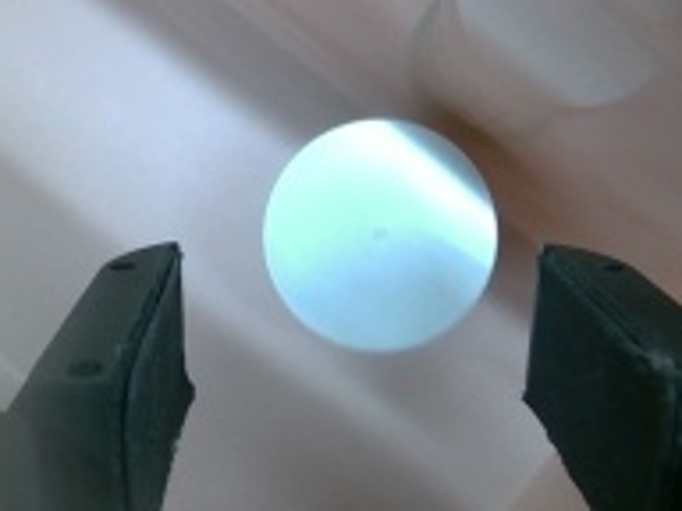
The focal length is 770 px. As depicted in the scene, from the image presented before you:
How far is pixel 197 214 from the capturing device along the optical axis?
184 millimetres

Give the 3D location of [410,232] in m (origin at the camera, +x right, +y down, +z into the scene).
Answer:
(0.011, -0.004, 0.130)

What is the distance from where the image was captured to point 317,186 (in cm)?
12.9

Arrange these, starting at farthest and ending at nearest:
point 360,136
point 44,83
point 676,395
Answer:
point 44,83
point 360,136
point 676,395

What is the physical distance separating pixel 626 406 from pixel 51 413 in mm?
57

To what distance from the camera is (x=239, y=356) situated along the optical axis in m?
0.187

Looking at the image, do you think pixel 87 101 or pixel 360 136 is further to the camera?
pixel 87 101

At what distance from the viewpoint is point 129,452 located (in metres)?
0.073

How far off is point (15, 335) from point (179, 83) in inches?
2.89

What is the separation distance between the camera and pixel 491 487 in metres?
0.192

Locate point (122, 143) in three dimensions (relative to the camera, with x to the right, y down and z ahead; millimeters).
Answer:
(-53, -27, 183)

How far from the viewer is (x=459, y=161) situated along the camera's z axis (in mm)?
130

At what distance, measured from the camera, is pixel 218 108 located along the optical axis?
0.599 ft

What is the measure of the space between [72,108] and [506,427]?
13.0 centimetres

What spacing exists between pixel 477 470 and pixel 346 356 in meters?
0.043

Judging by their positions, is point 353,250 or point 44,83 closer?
point 353,250

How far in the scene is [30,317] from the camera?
184 mm

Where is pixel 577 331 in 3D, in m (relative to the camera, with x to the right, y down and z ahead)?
(0.027, 0.009, 0.092)

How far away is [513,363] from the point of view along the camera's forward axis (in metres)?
0.190

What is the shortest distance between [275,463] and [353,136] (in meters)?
0.096

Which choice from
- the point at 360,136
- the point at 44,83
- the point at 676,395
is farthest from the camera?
the point at 44,83

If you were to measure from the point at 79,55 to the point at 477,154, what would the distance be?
9.8 cm
